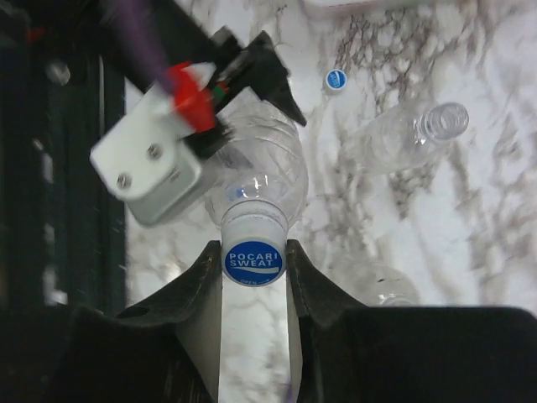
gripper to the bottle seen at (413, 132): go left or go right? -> right
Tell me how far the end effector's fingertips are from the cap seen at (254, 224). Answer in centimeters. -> 2.3 cm
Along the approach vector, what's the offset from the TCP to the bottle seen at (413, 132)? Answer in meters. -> 0.149 m
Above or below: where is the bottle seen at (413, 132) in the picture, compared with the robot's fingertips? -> above
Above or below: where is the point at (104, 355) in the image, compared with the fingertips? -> below
